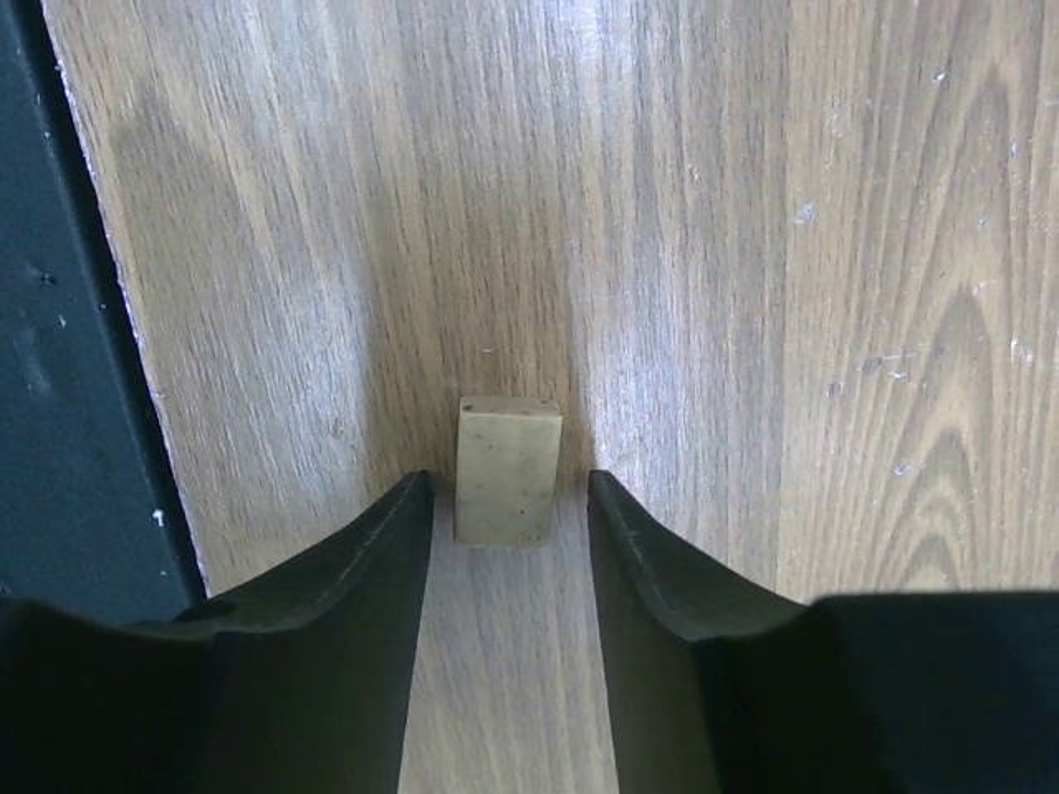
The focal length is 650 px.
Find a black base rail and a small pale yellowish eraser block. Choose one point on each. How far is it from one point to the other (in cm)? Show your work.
Black base rail: at (50, 331), depth ~ 13.5 cm
Small pale yellowish eraser block: at (508, 472), depth ~ 14.0 cm
Difference across the image ~ 10.1 cm
Depth difference = 14.0 - 13.5 = 0.5 cm
Total distance = sqrt(difference across the image**2 + depth difference**2) = sqrt(10.1**2 + 0.5**2) = 10.1 cm
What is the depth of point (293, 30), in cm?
12.1
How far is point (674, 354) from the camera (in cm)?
14.8
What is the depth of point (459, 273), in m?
0.138
